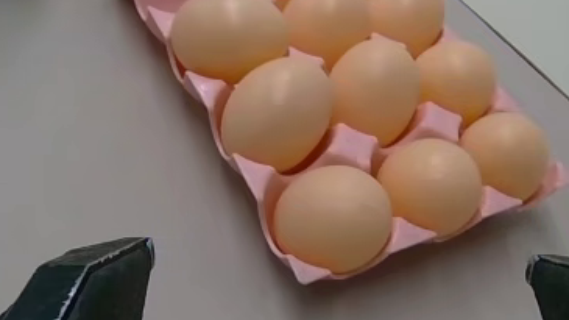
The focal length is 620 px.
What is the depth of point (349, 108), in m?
0.257
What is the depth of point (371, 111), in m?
0.258
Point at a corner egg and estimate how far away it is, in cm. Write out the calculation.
Location: (505, 144)
Opposite edges: (487, 115), (534, 190)
Size in pixels = sqrt((534 - 487)**2 + (190 - 115)**2) = 89 px
Actual size ~ 3.8 cm
Depth = focal length * actual size / size in pixels = 620 * 3.8 / 89 = 26.5 cm
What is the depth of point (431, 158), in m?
0.238
